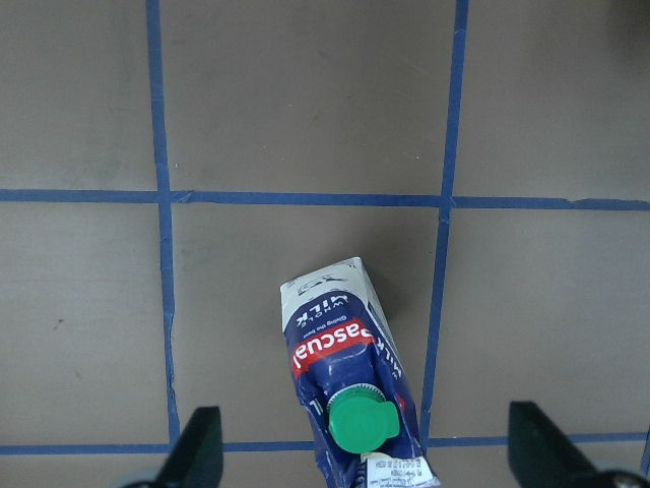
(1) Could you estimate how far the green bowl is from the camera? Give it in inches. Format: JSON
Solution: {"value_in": null}
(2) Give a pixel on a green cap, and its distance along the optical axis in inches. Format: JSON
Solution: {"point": [358, 422], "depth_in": 9.2}
